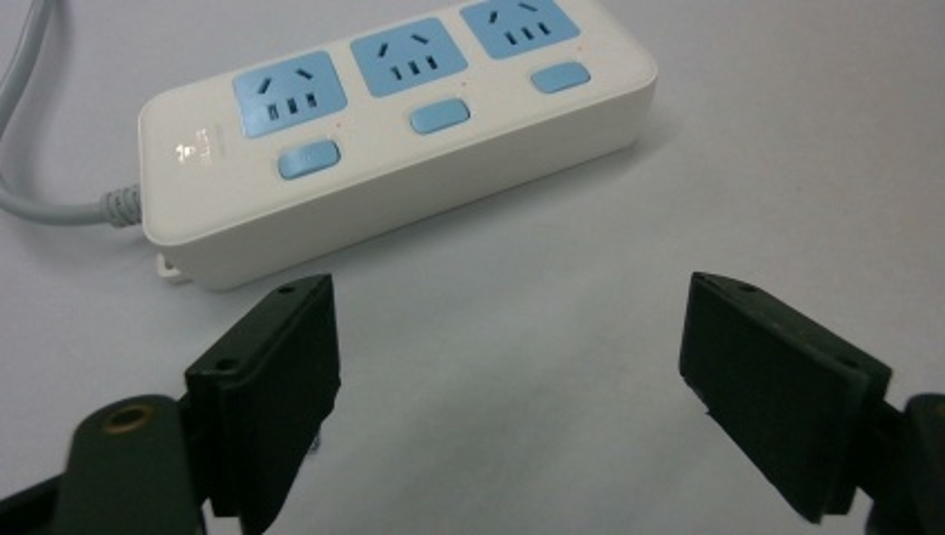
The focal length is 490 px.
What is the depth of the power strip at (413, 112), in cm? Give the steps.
Physical size: about 16.5 cm
Endpoints: (141, 210), (628, 36)
Apparent size = sqrt((628 - 141)^2 + (210 - 36)^2) = 517 px
Depth = focal length * physical size / apparent size = 490 * 16.5 / 517 = 15.6 cm
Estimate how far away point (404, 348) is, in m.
0.144
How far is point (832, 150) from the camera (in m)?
0.173
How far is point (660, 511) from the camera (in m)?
0.118
